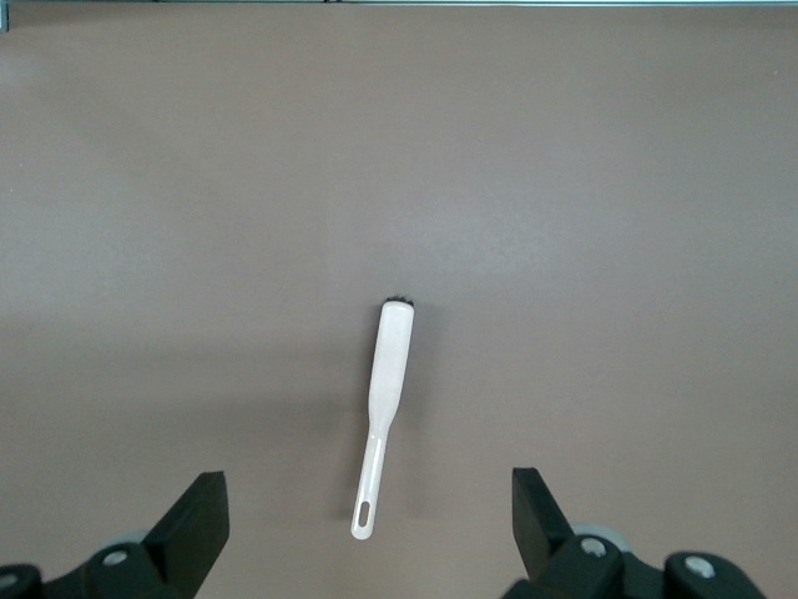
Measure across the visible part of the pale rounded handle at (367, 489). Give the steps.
True span ≈ 12.9 cm
Endpoints: (360, 539), (376, 436)
Span in pixels = √((376 - 360)² + (539 - 436)²) = 104 px
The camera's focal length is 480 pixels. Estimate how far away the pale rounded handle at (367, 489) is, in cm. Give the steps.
Depth = focal length · true span / span in pixels = 480 · 12.9 / 104 = 59.5 cm
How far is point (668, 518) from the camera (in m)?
0.639
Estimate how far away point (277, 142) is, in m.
0.613
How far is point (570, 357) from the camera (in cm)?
62.9
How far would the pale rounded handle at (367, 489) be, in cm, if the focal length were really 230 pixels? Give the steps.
Depth = focal length · true span / span in pixels = 230 · 12.9 / 104 = 28.5 cm
